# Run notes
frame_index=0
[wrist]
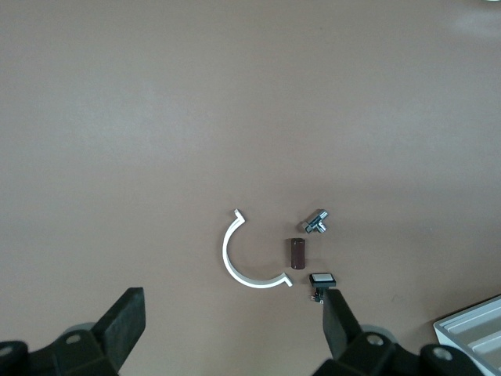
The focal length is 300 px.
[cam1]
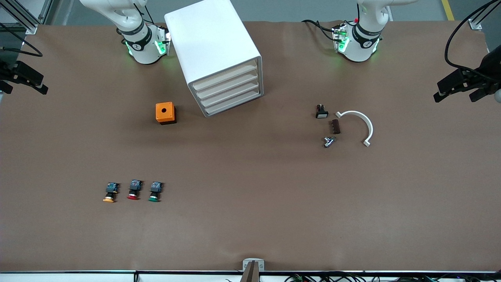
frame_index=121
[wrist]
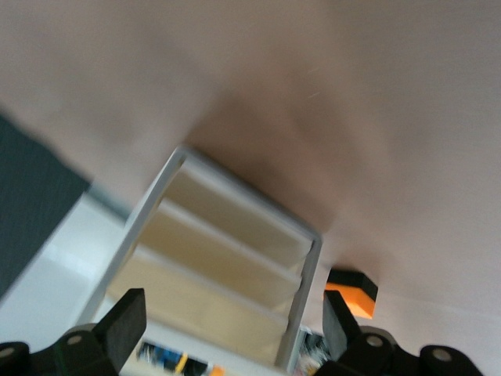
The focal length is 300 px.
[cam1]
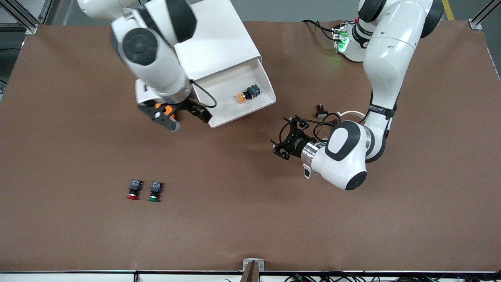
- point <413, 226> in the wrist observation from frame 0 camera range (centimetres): 66.5
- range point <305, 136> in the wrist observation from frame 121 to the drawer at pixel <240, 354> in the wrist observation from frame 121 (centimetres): 30.6
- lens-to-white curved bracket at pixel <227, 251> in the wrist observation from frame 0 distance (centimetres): 64.7
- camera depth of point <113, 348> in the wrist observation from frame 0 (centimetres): 11.8
